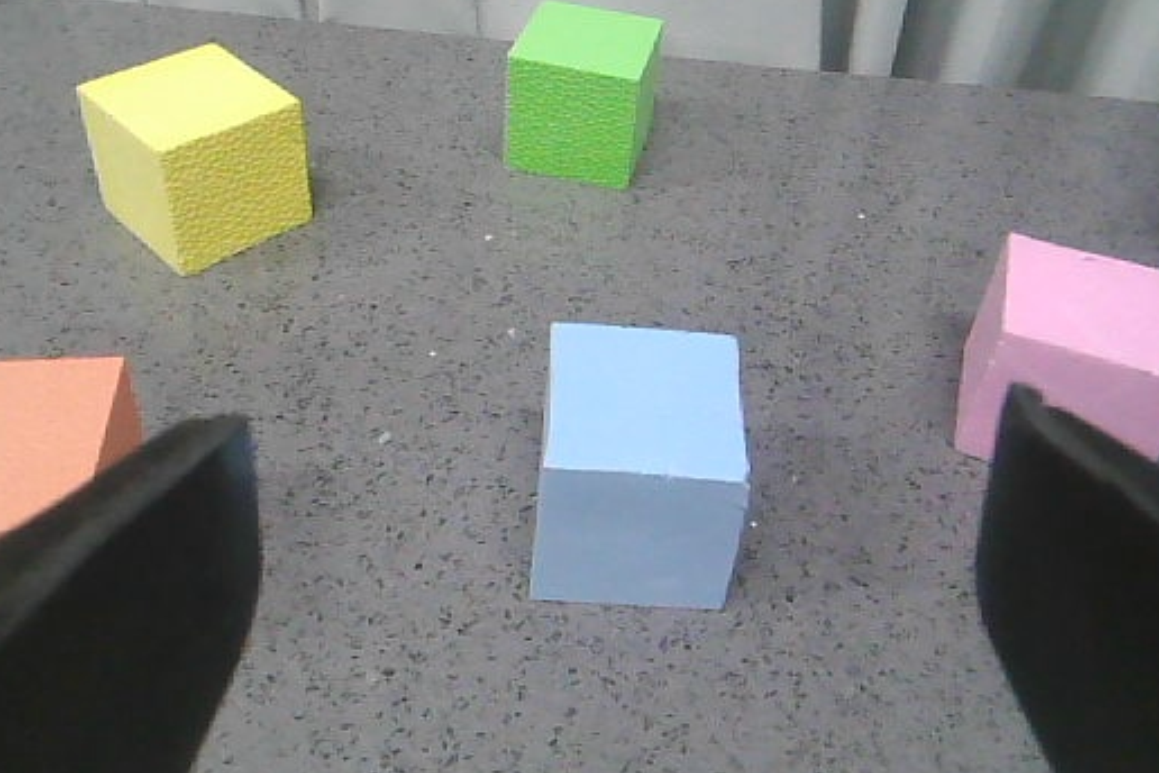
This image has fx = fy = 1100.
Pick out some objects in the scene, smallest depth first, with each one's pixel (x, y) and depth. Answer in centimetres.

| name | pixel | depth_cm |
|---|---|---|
| light blue cube | [643, 477] | 30.4 |
| yellow cube | [201, 156] | 41.9 |
| green cube | [582, 79] | 48.5 |

